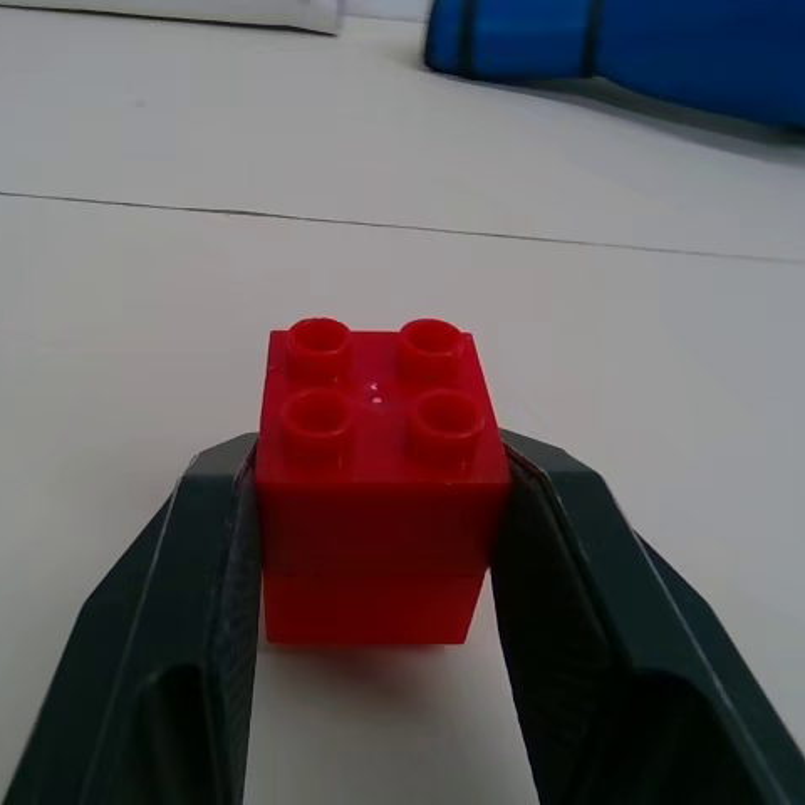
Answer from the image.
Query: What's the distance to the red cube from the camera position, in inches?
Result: 3.0 in
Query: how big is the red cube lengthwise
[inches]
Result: 1.8 in
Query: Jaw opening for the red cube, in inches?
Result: 1.2 in
